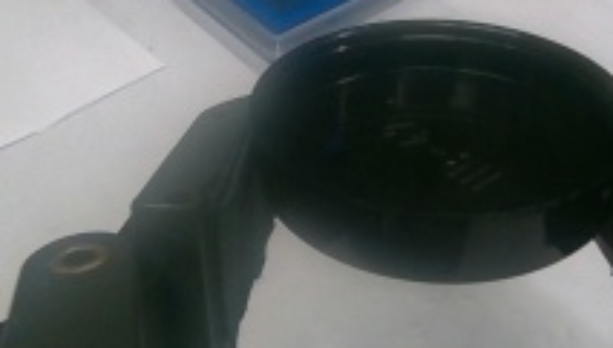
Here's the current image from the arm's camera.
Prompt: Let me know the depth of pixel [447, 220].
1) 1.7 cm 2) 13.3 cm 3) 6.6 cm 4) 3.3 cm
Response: 3)

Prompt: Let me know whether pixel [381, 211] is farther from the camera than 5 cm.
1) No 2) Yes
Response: 2)

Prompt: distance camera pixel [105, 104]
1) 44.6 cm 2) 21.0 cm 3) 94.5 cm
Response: 2)

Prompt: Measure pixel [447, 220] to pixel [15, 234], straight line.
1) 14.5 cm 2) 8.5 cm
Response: 1)

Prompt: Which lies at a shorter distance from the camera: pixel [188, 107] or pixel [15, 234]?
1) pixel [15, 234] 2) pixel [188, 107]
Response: 1)

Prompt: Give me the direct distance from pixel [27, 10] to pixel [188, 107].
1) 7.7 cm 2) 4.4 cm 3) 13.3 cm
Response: 1)

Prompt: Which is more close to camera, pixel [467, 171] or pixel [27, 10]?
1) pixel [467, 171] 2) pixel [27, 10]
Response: 1)

